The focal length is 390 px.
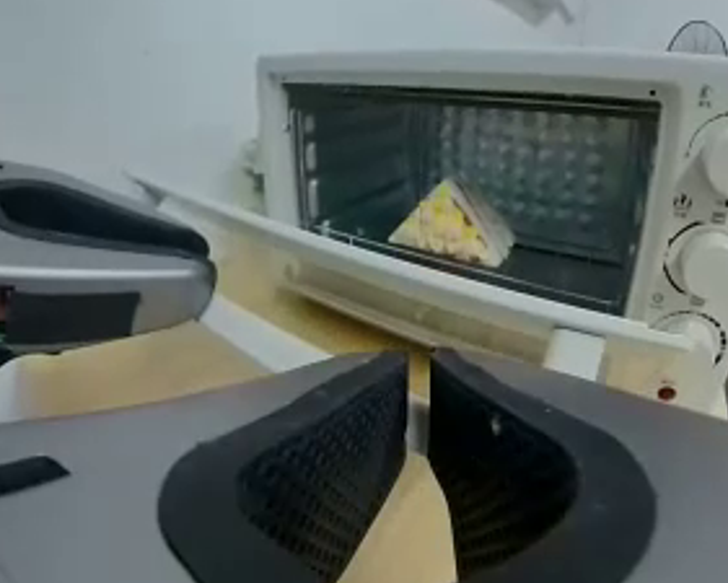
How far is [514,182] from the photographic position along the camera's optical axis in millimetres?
476

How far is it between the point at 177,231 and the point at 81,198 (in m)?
0.047

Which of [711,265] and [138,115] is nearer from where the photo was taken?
[711,265]

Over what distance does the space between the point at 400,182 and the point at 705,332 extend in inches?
16.55

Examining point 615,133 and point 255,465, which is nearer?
point 255,465

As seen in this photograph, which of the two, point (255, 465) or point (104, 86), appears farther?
point (104, 86)

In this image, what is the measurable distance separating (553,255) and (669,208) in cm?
26.3

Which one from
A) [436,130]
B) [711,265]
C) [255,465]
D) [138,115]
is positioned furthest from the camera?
[436,130]

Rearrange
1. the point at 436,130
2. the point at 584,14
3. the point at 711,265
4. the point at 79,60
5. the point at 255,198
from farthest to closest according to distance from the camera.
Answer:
1. the point at 584,14
2. the point at 255,198
3. the point at 436,130
4. the point at 79,60
5. the point at 711,265

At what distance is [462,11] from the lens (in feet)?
3.173

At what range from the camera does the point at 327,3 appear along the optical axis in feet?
1.826

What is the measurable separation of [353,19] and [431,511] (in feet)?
2.465

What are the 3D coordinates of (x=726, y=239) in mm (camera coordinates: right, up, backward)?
(200, 14, -167)

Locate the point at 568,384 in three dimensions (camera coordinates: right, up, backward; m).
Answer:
(0.046, -0.024, -0.086)

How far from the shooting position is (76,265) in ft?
0.371

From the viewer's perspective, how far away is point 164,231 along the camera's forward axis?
16.8 centimetres

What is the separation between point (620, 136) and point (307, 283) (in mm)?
385

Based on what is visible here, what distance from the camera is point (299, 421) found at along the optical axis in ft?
0.255

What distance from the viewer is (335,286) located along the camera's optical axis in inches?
16.04

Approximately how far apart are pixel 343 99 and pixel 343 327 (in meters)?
0.246

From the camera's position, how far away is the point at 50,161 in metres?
0.344

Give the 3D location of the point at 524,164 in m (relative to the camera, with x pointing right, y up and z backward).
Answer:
(0.207, 0.155, -0.456)

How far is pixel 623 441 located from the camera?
62 millimetres
